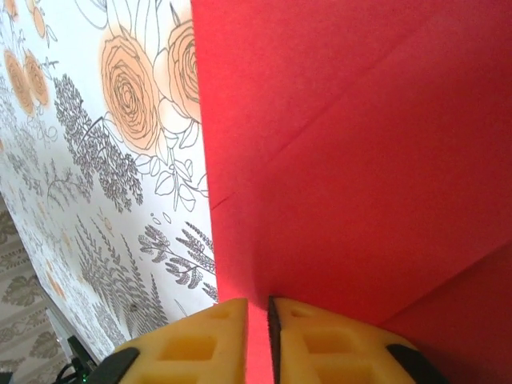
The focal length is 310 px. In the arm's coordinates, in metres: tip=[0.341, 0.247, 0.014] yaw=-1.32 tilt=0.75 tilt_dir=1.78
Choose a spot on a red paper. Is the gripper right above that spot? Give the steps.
Red paper: pixel (360, 160)
Spot straight below the gripper: (267, 306)
Offset right in the picture ≈ 0.023 m
Offset up in the picture ≈ 0.051 m
Picture right, in the arm's axes = (cos(yaw), sin(yaw)) = (cos(-1.32), sin(-1.32)) = (0.248, -0.969)
Picture up, in the arm's axes = (-sin(yaw), cos(yaw)) = (0.969, 0.248)
Move = offset right · picture right + offset up · picture up = 0.023 · (0.248, -0.969) + 0.051 · (0.969, 0.248) = (0.055, -0.010) m
New position = tip + move = (0.341, 0.247) + (0.055, -0.010) = (0.396, 0.237) m
Length of the move = √(0.055² + (-0.010)²) = 0.056 m
Lined up (within 0.02 m)? 0.056 ≥ 0.02, so no
